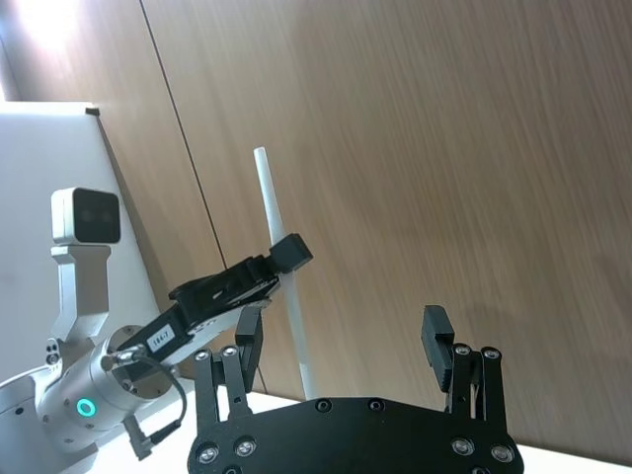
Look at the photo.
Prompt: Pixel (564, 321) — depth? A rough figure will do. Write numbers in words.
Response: Twenty-nine centimetres.

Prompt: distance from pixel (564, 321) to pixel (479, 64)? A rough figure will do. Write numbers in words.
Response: Twenty centimetres.

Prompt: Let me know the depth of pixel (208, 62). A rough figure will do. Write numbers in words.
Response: Forty-six centimetres.

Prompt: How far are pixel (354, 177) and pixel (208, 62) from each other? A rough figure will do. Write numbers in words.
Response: Twenty-four centimetres.

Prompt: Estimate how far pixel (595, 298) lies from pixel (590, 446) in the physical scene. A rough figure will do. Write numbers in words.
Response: Thirteen centimetres.

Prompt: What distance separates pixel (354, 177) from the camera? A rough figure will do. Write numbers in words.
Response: Thirty-seven centimetres.

